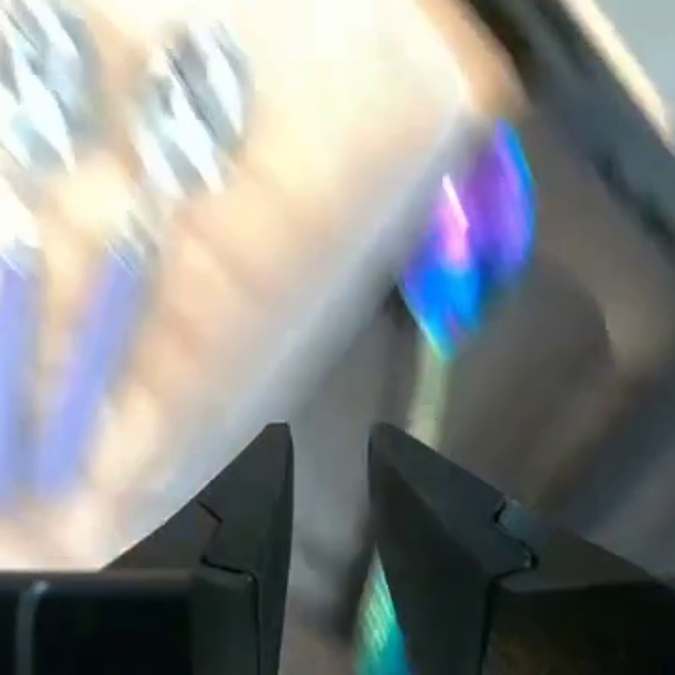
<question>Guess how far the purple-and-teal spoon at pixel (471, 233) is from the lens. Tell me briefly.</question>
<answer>Estimated at 24.2 cm.</answer>
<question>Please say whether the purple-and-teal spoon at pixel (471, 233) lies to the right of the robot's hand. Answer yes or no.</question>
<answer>Yes</answer>
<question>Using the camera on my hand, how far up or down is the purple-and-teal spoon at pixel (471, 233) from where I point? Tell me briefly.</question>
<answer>Jog 1.1 cm up.</answer>
